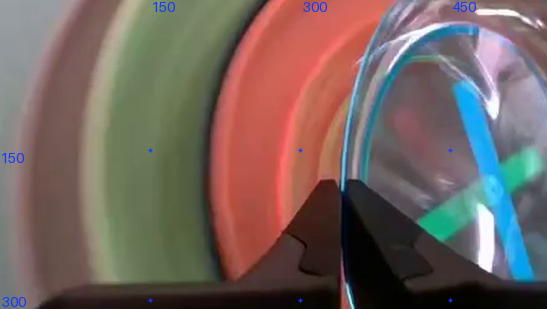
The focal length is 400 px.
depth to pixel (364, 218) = 8 centimetres
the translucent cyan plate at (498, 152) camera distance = 15 centimetres
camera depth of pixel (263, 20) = 14 centimetres
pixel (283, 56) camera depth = 14 centimetres
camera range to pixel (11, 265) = 13 centimetres
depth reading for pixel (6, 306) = 13 centimetres
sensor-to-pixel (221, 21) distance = 14 centimetres
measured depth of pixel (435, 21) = 14 centimetres
